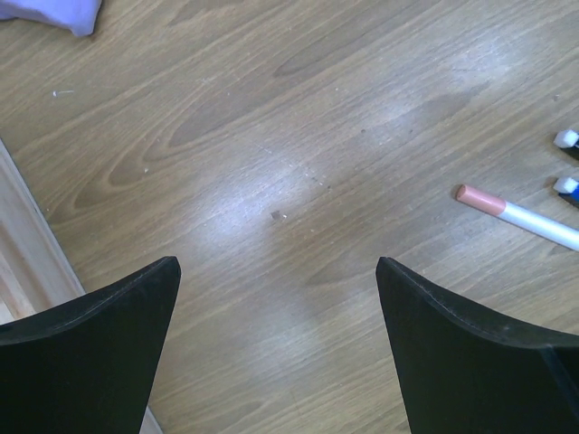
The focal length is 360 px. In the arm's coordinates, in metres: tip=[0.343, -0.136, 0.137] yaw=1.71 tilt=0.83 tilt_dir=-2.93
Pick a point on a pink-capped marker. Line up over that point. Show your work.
Pink-capped marker: pixel (516, 213)
Going straight down, the gripper lands at: (296, 239)
Error right in the picture ~ 0.154 m
Error up in the picture ~ 0.019 m
Picture right, in the arm's axes = (cos(yaw), sin(yaw)) = (cos(1.71), sin(1.71)) = (-0.139, 0.990)
Picture up, in the arm's axes = (-sin(yaw), cos(yaw)) = (-0.990, -0.139)
Move = error right * picture right + error up * picture up = 0.154 * (-0.139, 0.990) + 0.019 * (-0.990, -0.139) = (-0.040, 0.150) m
Goal = tip + move = (0.343, -0.136) + (-0.040, 0.150) = (0.303, 0.014) m
Distance to move = sqrt((-0.040)**2 + 0.150**2) = 0.155 m
Lined up already (within 0.02 m)? 0.155 >= 0.02, so no
